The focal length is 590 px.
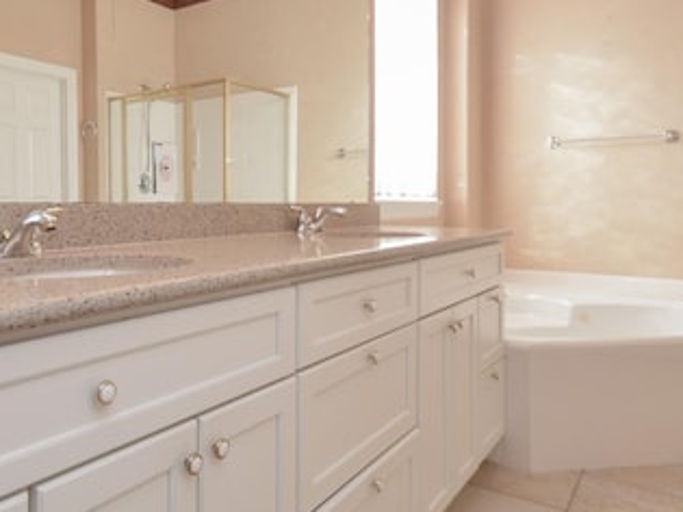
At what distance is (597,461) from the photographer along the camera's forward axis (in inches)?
91.2

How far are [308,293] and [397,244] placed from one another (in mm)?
431

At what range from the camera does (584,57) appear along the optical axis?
343 cm

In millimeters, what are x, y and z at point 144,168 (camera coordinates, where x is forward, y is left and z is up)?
(1353, 477, 212)

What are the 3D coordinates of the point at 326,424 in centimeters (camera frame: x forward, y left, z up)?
(114, 4, -30)

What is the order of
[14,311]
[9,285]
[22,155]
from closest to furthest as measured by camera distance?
[14,311], [9,285], [22,155]

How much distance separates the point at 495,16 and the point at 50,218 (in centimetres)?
329

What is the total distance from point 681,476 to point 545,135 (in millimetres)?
1923

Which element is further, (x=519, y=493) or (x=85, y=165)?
(x=519, y=493)

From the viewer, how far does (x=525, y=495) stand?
2.10 meters

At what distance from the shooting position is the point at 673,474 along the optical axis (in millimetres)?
2314

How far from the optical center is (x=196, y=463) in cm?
82

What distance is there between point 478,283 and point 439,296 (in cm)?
35

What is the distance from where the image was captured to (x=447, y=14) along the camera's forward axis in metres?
3.42

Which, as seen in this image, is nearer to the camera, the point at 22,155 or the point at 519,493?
the point at 22,155

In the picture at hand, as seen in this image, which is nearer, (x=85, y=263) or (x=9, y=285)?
(x=9, y=285)

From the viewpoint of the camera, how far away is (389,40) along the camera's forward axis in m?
2.73

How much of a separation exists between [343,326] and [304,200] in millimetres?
899

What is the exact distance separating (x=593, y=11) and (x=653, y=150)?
32.8 inches

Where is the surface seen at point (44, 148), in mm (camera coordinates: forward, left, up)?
(1125, 613, 220)

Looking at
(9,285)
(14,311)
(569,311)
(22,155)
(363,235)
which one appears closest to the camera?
(14,311)

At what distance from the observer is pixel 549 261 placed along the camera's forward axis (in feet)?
11.9

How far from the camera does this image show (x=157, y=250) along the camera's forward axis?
1285 millimetres
